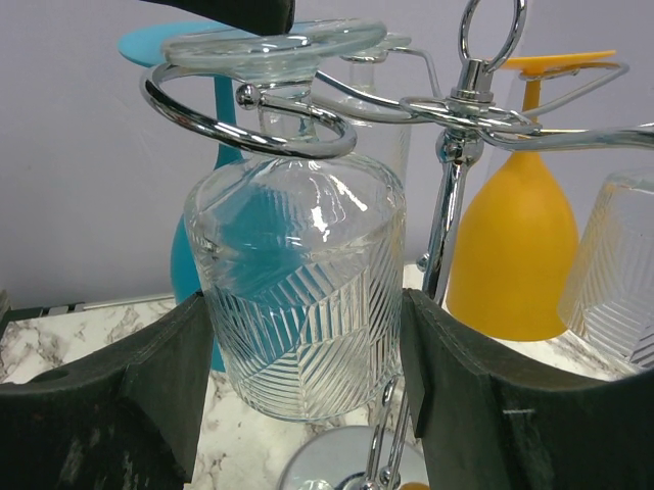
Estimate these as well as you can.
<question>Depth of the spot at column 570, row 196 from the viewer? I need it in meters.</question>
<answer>0.571 meters</answer>
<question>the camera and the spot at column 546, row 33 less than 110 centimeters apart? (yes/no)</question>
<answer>yes</answer>
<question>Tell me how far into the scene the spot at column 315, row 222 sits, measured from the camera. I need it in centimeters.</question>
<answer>9.6 centimeters</answer>
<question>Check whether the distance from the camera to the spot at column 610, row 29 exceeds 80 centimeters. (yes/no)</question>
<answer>no</answer>
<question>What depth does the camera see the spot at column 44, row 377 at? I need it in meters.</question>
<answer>0.078 meters</answer>
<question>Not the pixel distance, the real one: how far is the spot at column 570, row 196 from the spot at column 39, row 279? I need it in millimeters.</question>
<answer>743 millimeters</answer>
